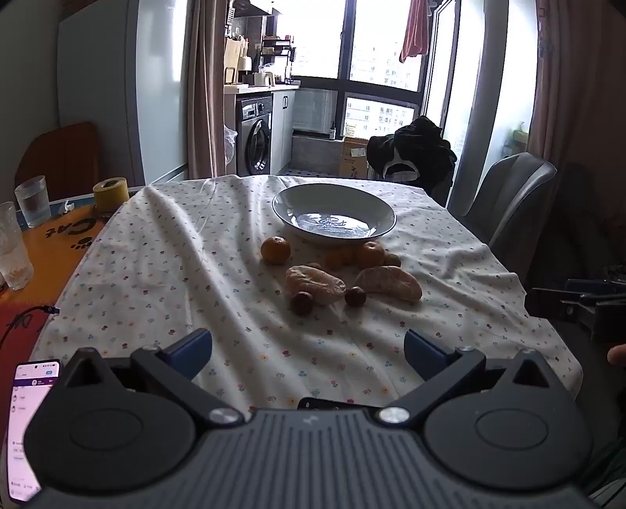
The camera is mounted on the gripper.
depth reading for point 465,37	1.32 m
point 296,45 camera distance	2.41 m
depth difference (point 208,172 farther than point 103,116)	0.51 m
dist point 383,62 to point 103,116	2.57 m
